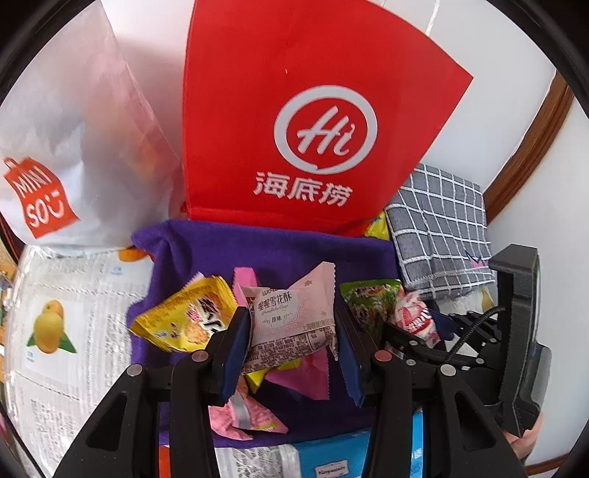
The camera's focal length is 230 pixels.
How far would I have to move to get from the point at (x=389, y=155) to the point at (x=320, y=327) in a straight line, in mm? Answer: approximately 169 millimetres
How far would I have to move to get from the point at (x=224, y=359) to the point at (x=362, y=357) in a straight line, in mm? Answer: approximately 49 millimetres
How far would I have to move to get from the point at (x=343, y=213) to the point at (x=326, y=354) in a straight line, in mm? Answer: approximately 151 millimetres
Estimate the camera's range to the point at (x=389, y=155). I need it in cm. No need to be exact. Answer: approximately 18 centimetres
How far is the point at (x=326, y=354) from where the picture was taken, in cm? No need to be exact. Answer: approximately 20 centimetres
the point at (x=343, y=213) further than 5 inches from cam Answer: yes
